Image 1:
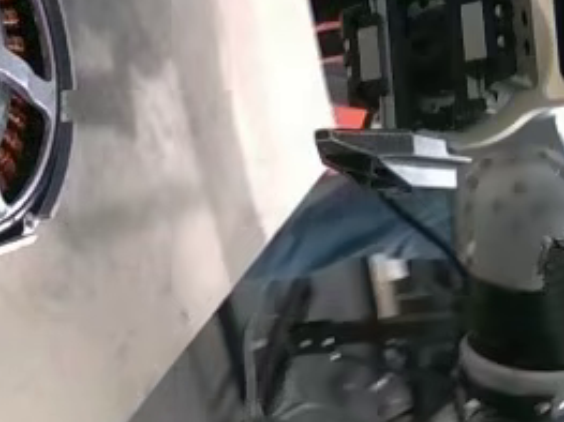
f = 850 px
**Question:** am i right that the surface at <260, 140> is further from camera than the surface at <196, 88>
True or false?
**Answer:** True.

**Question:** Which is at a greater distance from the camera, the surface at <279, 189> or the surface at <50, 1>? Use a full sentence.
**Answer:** Ranking the surface at <279, 189> and the surface at <50, 1> by depth, the farther comes out as the surface at <279, 189>.

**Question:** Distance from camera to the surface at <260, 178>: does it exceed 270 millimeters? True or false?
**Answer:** True.

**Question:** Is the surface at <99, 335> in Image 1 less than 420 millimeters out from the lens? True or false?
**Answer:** True.

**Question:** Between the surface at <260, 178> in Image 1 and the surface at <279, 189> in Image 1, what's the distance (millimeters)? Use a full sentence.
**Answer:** The distance of the surface at <260, 178> in Image 1 from the surface at <279, 189> in Image 1 is about 42 millimeters.

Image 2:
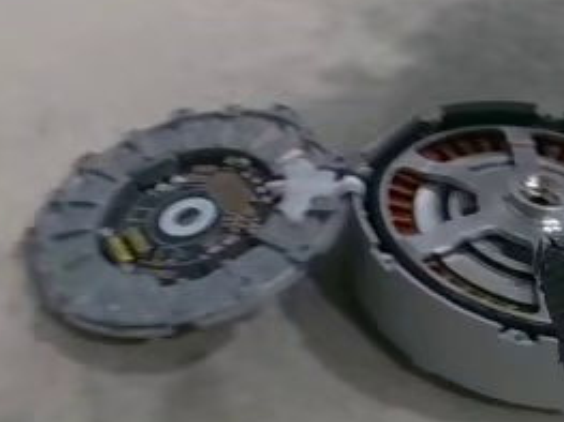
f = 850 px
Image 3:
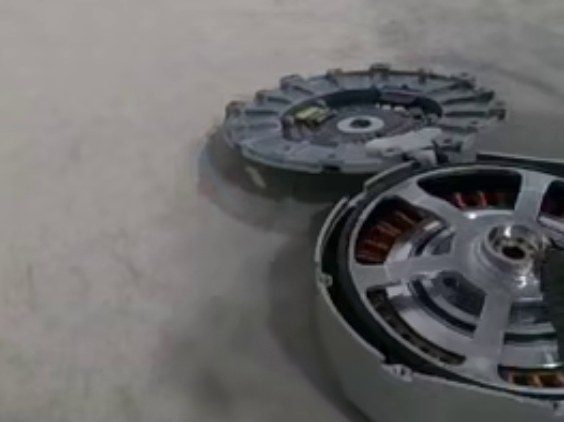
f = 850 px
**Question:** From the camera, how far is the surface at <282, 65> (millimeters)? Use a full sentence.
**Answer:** The surface at <282, 65> sits 326 millimeters from the camera.

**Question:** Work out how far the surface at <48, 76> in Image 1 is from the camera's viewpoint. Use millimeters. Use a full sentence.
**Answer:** The surface at <48, 76> in Image 1 is at a depth of 193 millimeters.

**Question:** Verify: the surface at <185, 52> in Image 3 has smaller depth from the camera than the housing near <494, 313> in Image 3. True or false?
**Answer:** False.

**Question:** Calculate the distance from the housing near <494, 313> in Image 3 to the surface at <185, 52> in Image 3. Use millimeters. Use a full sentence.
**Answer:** The real-world distance between the housing near <494, 313> in Image 3 and the surface at <185, 52> in Image 3 is approximately 181 millimeters.

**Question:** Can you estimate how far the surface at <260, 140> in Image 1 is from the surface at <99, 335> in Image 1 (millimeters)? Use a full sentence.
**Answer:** The straight-line distance between the surface at <99, 335> in Image 1 and the surface at <260, 140> in Image 1 is 237 millimeters.

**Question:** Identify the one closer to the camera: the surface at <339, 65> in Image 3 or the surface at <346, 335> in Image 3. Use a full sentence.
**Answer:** From the camera's viewpoint, the closer of the surface at <339, 65> in Image 3 and the surface at <346, 335> in Image 3 is the surface at <346, 335> in Image 3.

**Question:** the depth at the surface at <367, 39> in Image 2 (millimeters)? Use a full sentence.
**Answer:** The depth of the surface at <367, 39> in Image 2 is 326 millimeters.

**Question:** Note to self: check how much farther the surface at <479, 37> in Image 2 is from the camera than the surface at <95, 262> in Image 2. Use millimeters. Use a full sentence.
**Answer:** The offset in depth of the surface at <479, 37> in Image 2 relative to the surface at <95, 262> in Image 2 is 112 millimeters.

